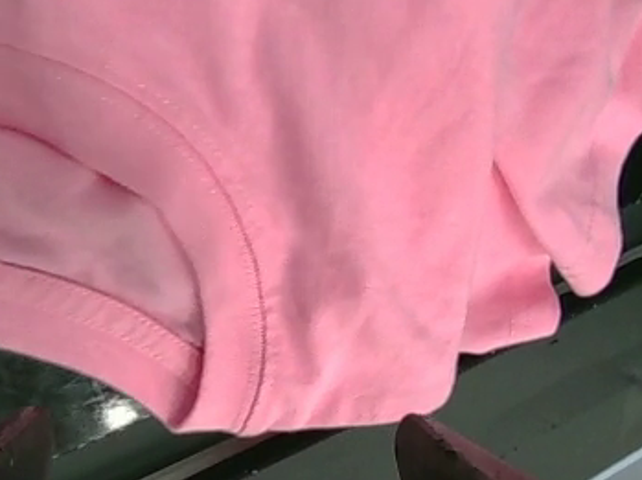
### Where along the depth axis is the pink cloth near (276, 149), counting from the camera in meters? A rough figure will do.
about 0.19 m

